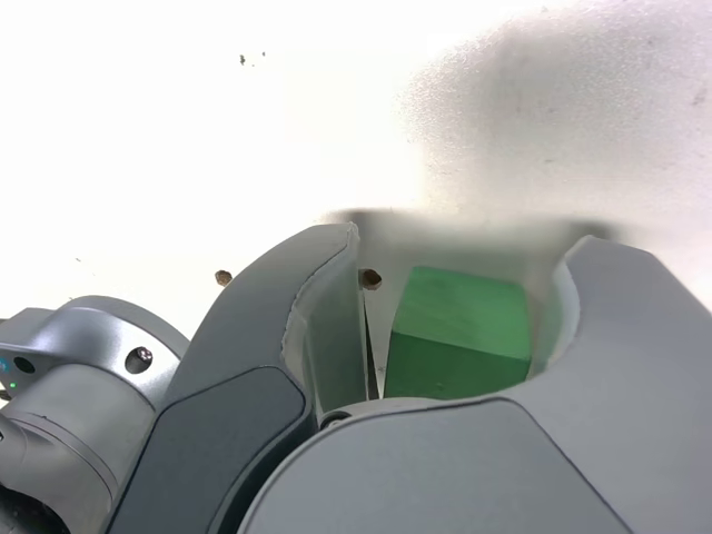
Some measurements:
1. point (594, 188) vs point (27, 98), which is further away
Point (27, 98).
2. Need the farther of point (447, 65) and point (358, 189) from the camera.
Point (358, 189).
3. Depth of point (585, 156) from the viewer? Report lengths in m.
About 0.127 meters.
